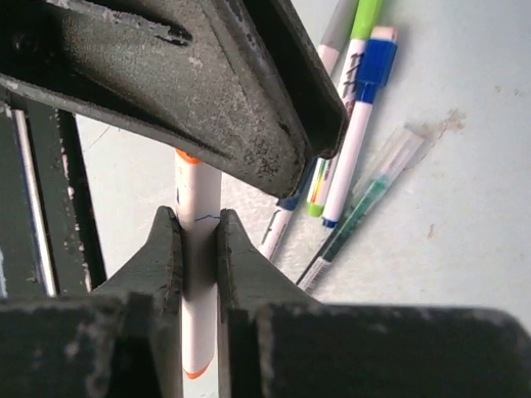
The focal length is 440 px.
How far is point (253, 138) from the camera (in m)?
0.09
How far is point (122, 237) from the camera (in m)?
0.35
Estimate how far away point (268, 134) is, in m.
0.09
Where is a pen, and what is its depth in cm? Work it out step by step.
Position in the image: (377, 64)
Edge pixels: (323, 222), (388, 26)
Apparent size = √((388 - 323)² + (222 - 26)²) = 206 px
True size ≈ 10.9 cm
Depth = focal length · true size / apparent size = 440 · 10.9 / 206 = 23.3 cm
